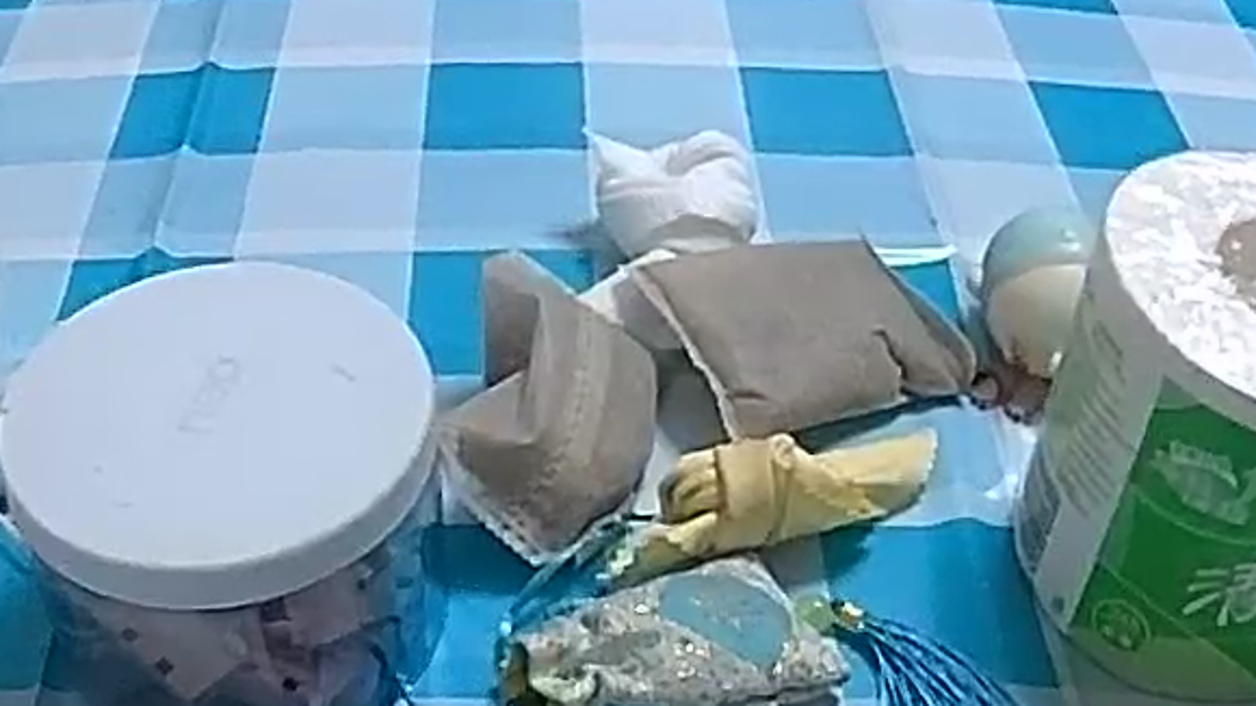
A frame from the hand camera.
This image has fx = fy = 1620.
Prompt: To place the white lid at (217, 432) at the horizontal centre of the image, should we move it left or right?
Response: right

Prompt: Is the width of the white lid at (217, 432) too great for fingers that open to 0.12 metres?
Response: no

